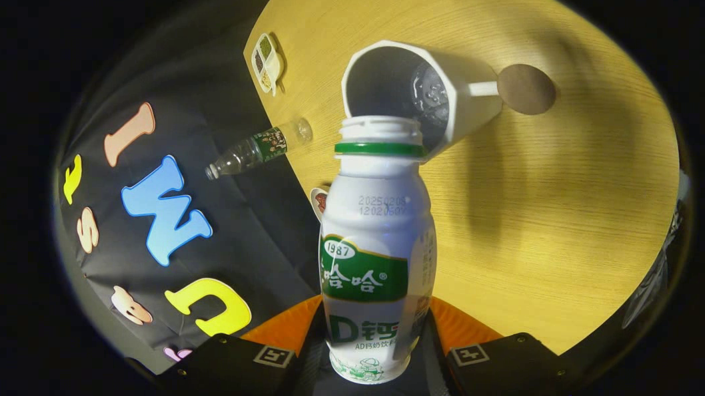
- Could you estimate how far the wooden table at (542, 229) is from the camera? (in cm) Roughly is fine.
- ~16 cm.
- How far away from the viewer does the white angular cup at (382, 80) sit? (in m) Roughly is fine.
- ~0.13 m.
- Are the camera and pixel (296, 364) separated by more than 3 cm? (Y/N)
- Y.
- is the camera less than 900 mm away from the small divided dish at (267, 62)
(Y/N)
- Y.
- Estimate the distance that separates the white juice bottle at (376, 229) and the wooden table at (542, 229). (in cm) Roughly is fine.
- ~20 cm.
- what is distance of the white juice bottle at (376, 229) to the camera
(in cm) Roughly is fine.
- ~8 cm.
